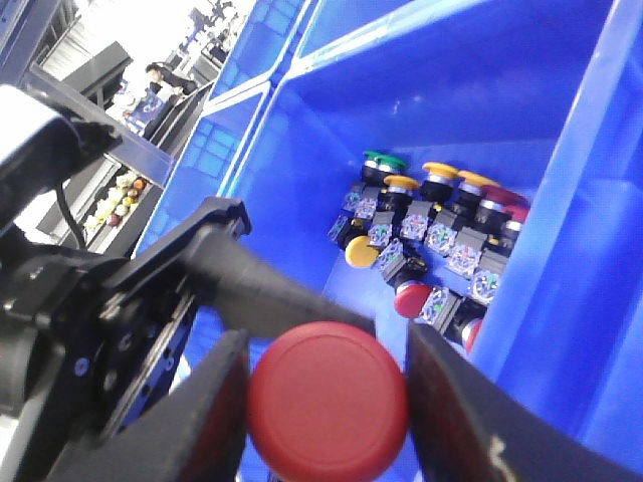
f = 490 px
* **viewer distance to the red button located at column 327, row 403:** 9.7 centimeters
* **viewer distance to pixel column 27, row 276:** 16.3 centimeters
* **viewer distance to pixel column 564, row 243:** 16.4 centimeters
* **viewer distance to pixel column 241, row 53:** 97.6 centimeters
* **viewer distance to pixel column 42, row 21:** 79.4 centimeters
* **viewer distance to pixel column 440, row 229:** 40.1 centimeters
